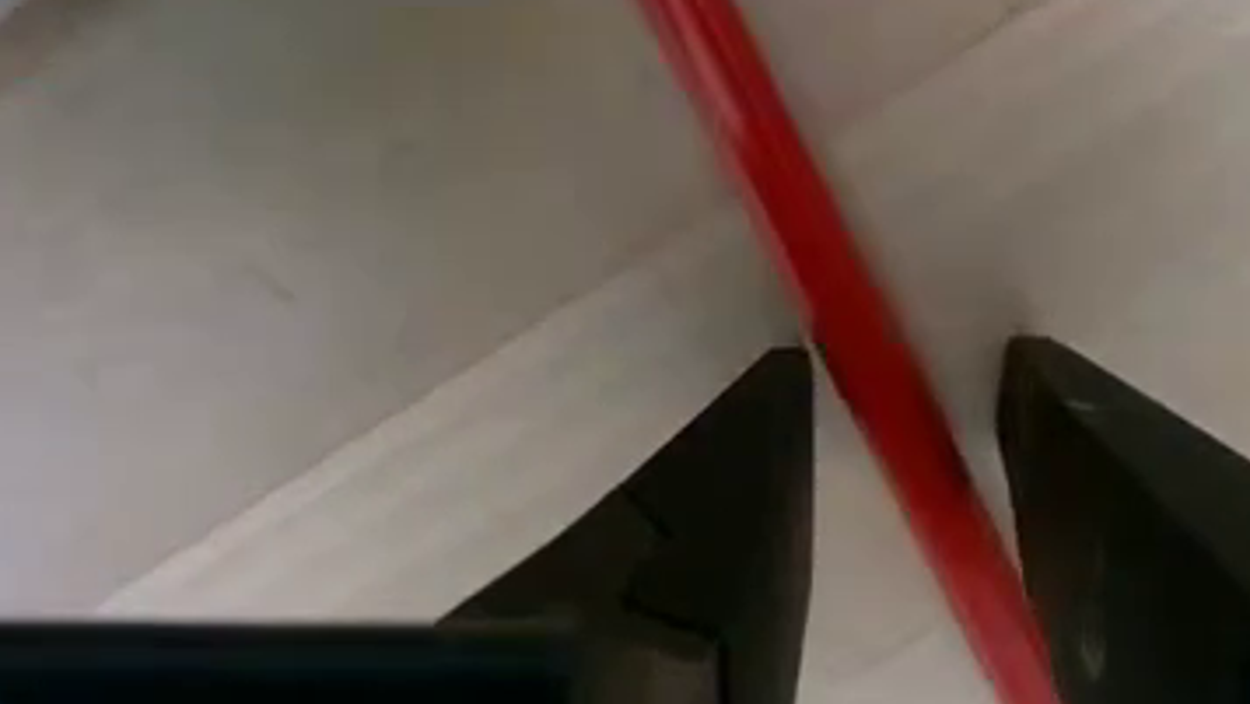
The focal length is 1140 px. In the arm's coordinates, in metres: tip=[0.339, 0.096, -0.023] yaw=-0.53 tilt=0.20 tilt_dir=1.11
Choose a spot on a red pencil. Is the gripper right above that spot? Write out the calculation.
Red pencil: pixel (856, 337)
Spot straight below the gripper: (885, 399)
Offset right in the picture: about -0.003 m
Offset up in the picture: about 0.010 m
Picture right, in the arm's axes = (cos(yaw), sin(yaw)) = (cos(-0.53), sin(-0.53)) = (0.863, -0.506)
Picture up, in the arm's axes = (-sin(yaw), cos(yaw)) = (0.506, 0.863)
Move = offset right * picture right + offset up * picture up = -0.003 * (0.863, -0.506) + 0.010 * (0.506, 0.863) = (0.002, 0.010) m
New position = tip + move = (0.339, 0.096) + (0.002, 0.010) = (0.341, 0.106) m
Length of the move = sqrt(0.002^2 + 0.010^2) = 0.010 m
Lined up (within 0.02 m)? 0.010 < 0.02, so yes
